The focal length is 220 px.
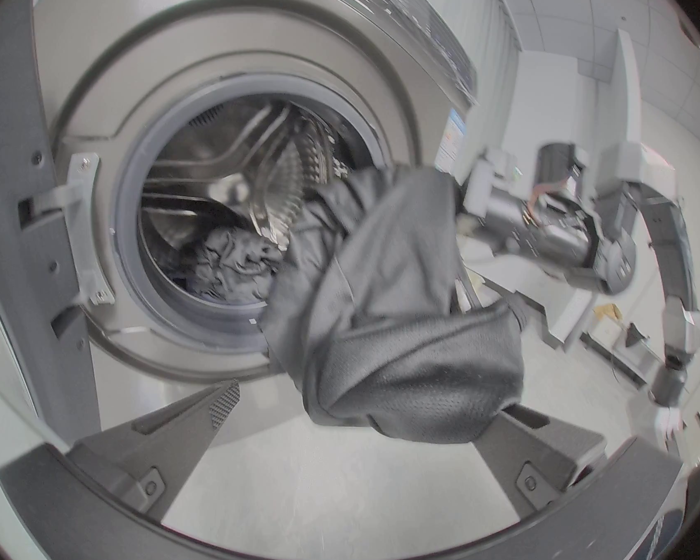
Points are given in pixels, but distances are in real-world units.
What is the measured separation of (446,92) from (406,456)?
77.4 cm

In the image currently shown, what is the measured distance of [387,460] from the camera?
441 millimetres

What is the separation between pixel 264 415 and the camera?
0.376m

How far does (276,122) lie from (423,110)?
32.3 cm

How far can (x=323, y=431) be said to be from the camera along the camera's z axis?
0.473 m

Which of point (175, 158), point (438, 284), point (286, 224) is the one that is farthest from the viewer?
point (286, 224)

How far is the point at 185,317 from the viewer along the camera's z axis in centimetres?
20.6

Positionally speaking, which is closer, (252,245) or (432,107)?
(432,107)

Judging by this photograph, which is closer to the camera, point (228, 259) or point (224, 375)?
point (224, 375)

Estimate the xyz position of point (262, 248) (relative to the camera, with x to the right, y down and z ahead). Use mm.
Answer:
(-159, -57, 370)

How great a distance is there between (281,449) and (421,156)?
2.107ft

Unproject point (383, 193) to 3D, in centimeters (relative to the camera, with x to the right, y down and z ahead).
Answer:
(2.9, -7.5, 17.7)

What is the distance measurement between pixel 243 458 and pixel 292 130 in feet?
2.450

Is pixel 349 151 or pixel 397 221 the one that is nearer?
pixel 397 221

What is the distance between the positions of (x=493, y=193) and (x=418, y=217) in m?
0.072

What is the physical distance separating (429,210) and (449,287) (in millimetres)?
62

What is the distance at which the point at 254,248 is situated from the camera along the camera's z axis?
35.4 centimetres

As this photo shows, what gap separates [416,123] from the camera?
9.85 inches

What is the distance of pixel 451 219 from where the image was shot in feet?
0.516

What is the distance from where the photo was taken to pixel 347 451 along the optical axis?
439mm

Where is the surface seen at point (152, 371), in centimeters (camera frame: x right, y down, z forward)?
(-23.2, 11.1, 18.0)

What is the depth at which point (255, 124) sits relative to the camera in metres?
0.360

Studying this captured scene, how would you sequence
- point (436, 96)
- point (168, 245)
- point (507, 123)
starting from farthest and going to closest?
point (507, 123), point (168, 245), point (436, 96)
